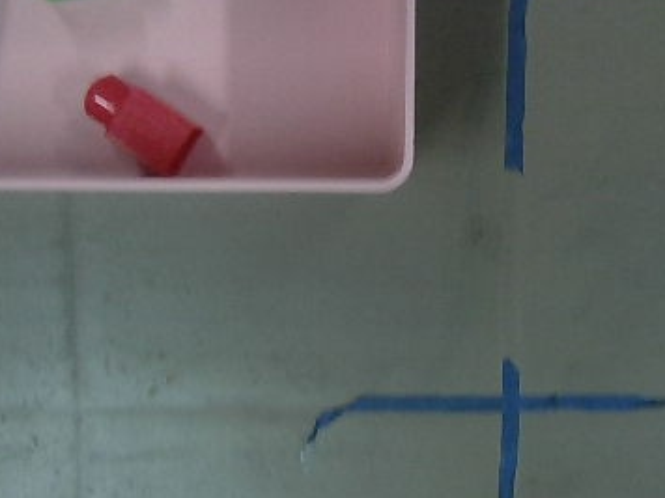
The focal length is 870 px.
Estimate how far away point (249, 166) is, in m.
0.484
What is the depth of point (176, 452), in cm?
51.0
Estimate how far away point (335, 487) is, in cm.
51.2
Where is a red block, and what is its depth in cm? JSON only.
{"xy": [144, 125], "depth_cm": 45.2}
